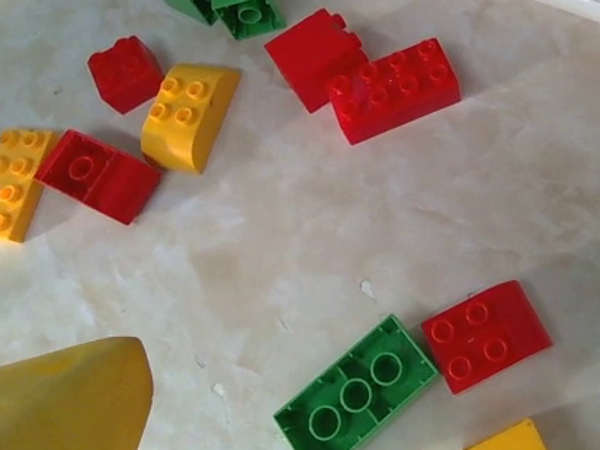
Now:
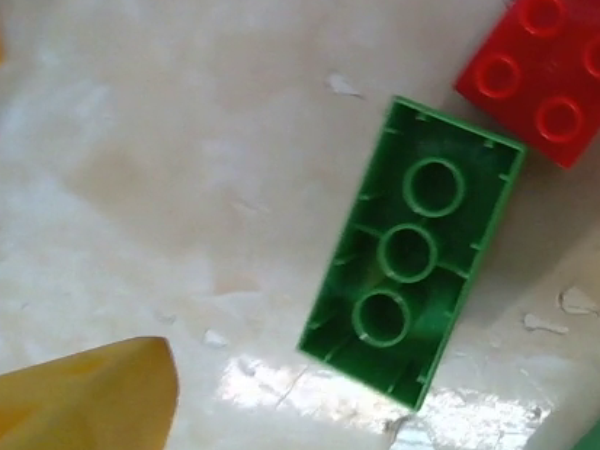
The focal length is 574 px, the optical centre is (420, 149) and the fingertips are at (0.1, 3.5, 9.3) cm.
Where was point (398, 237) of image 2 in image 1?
[354, 384]
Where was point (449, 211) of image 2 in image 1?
[387, 384]
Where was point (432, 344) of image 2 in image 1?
out of view
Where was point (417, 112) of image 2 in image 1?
[397, 327]
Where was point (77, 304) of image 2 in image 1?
[154, 326]
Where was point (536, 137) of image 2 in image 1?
[446, 371]
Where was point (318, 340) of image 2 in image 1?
[286, 417]
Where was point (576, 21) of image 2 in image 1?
[490, 324]
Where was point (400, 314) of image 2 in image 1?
[335, 425]
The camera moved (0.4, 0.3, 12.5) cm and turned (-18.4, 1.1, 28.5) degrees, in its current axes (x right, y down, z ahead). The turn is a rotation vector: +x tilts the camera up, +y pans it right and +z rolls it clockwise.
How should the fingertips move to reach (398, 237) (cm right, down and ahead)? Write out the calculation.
Same point in image 1: (354, 384)
Lens distortion: small, but the parallax is too slight for a reliable depth
Estimated depth ≈ 13.0 cm
Right of the camera = (x - centre x) · depth / focal length = (398 - 420) · 13.0 / 574 = -0.5 cm
Down from the camera = (y - centre y) · depth / focal length = (237 - 149) · 13.0 / 574 = 2.0 cm
Offset = (right, down, depth) - fingertips = (-0.5, 2.0, 13.0) - (0.1, 3.5, 9.3) = (-0.6, -1.5, 3.7) cm
Is that point where the fingertips would close? no
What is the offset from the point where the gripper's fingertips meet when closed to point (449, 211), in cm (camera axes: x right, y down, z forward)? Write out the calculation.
Same point in image 1: (387, 384)
Lens distortion: small
Corrected for the turn = (387, 384) rotated by (18.4, -1.1, -28.5) degrees = (444, 186)
Shift in y = 186 - 211 = -25 px
Pixels from centre = 186 - 149 = 37 px
Depth = (focal length · move down - pixels from centre · move ahead) / shift = (574 · 0.3 - 37 · 12.5) / (-25) = (172.2 - 462.5) / (-25) = -290.3 / (-25) = 11.6 cm
Right of the camera = (x - centre x) · depth / focal length = (449 - 420) · 11.6 / 574 = 0.6 cm
Down from the camera = (y - centre y) · depth / focal length = (211 - 149) · 11.6 / 574 = 1.3 cm
Offset = (right, down, depth) - fingertips = (0.6, 1.3, 11.6) - (0.1, 3.5, 9.3) = (0.5, -2.2, 2.3) cm
Is that point where the fingertips would close? no
